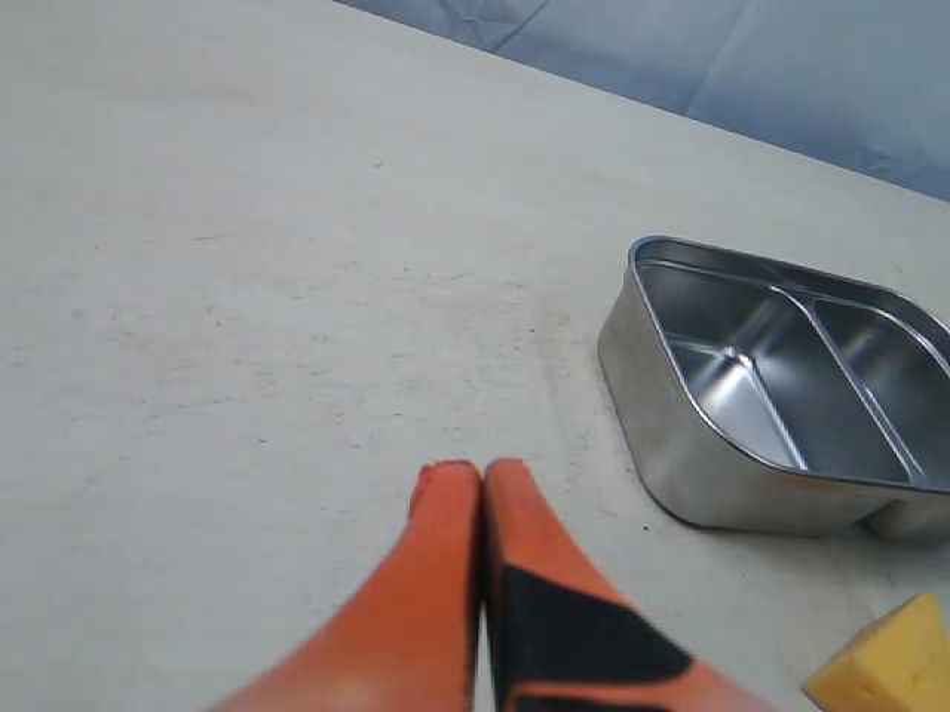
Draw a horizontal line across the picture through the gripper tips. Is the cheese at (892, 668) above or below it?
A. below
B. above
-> A
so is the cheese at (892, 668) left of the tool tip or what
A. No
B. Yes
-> A
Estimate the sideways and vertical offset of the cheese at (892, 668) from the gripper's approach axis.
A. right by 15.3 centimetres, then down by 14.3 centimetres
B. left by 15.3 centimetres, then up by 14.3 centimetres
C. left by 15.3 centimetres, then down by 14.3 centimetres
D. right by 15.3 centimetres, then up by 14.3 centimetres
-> A
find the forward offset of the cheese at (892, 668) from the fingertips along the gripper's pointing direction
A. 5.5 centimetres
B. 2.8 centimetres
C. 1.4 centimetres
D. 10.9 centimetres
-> D
